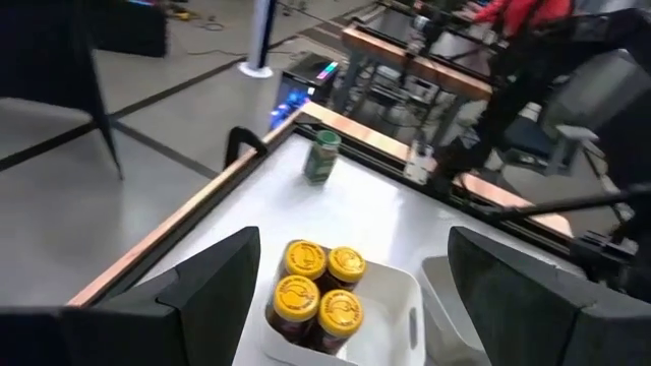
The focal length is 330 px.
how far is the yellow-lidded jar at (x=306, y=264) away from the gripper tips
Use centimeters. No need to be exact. 29 centimeters
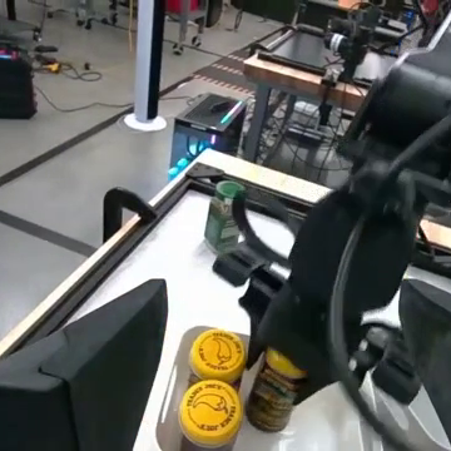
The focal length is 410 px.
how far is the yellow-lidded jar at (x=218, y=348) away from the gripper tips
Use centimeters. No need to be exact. 27 centimeters
